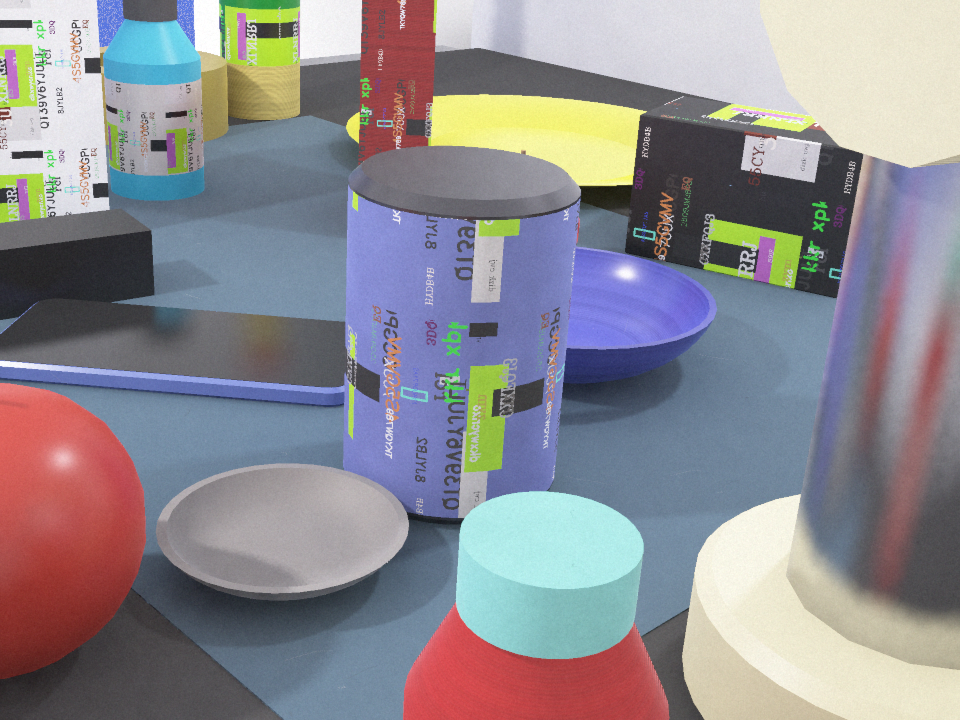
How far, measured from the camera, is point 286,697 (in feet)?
1.049

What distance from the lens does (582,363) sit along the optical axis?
0.477 metres

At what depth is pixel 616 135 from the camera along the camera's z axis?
36.30 inches

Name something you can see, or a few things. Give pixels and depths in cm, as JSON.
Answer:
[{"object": "can", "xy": [456, 324], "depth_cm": 37.2}, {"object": "bottle", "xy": [154, 105], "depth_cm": 69.8}]

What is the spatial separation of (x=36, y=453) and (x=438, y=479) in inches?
5.33

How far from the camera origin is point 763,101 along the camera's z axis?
1078mm

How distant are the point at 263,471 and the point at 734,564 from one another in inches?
6.25

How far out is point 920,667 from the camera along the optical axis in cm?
29.0

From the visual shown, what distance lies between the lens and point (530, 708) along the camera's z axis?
19.3 centimetres

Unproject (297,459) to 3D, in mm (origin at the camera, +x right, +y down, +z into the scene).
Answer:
(-65, 35, 439)

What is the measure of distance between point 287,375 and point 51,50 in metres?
0.241

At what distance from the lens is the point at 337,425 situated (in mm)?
465

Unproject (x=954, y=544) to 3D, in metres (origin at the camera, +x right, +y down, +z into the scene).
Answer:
(0.107, 0.042, 0.278)

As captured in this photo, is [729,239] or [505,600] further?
[729,239]

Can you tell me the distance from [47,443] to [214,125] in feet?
1.957

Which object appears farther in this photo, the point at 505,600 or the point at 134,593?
the point at 134,593

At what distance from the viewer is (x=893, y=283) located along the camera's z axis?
0.885 feet

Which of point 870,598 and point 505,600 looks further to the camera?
point 870,598
